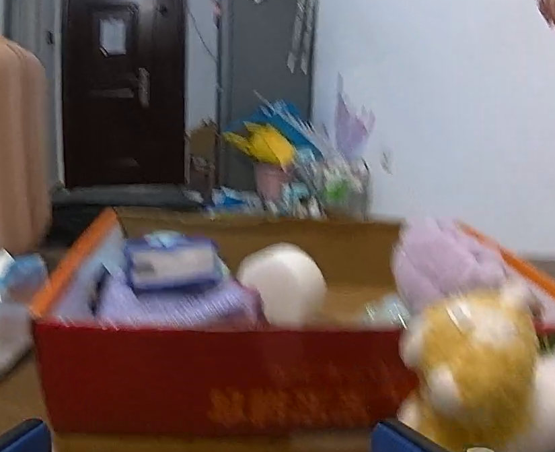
Compute the depth of pixel 487,371 in camera coordinates. Report lengths in centimeters. Answer: 18.0 cm
What's the depth of pixel 423,330 in this frame? Report lengths in centimeters. Answer: 20.6 cm
Which of these two is further from the camera: pixel 156,82, pixel 427,391? Answer: pixel 156,82
Estimate how far from the lens pixel 85,426 is. Report lengths in centimeters. Answer: 23.5 cm
